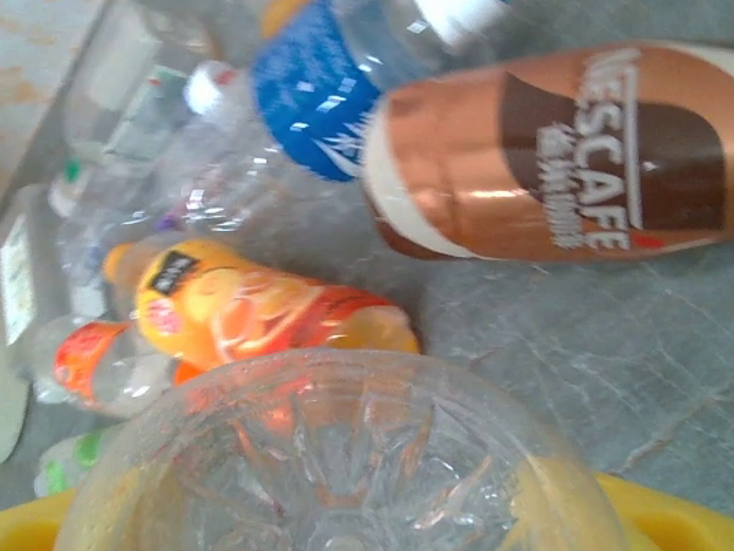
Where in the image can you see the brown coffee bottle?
(564, 153)

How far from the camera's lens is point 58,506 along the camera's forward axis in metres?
0.07

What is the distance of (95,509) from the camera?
2.63 inches

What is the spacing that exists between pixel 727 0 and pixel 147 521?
0.648 feet

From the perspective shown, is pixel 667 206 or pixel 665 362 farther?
pixel 665 362

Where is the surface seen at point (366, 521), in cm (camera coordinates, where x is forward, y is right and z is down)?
(7.5, 0.0, 3.5)

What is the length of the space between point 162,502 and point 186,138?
202 millimetres

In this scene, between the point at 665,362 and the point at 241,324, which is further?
the point at 241,324

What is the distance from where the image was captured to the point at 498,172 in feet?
0.45

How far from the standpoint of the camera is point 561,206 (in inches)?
5.23

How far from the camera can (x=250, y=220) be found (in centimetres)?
23.3

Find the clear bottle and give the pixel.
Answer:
(337, 511)

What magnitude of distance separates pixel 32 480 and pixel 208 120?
1.476 feet

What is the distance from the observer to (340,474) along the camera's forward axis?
79 millimetres

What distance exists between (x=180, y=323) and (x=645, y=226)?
0.599 ft

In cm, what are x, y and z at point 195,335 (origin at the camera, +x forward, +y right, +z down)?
(22.4, -7.2, 2.6)

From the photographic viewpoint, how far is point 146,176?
30.2 cm

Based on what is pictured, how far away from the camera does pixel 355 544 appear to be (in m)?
0.07

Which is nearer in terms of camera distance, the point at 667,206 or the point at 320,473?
the point at 320,473
